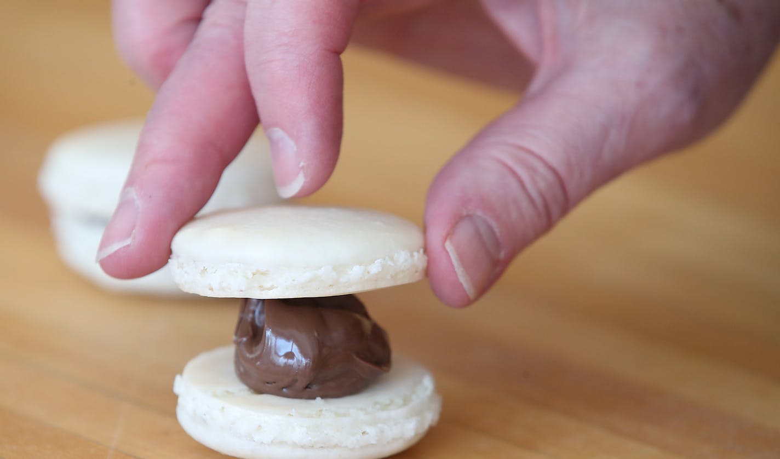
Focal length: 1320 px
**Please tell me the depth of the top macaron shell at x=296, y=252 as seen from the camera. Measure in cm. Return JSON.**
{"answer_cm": 22.8}

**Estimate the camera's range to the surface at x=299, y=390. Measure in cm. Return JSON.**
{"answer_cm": 24.2}

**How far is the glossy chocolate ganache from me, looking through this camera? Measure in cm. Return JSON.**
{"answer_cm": 24.1}

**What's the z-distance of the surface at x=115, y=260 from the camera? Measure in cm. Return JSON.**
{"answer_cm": 25.9}

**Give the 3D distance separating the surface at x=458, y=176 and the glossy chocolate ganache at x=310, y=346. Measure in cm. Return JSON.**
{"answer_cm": 4.6}

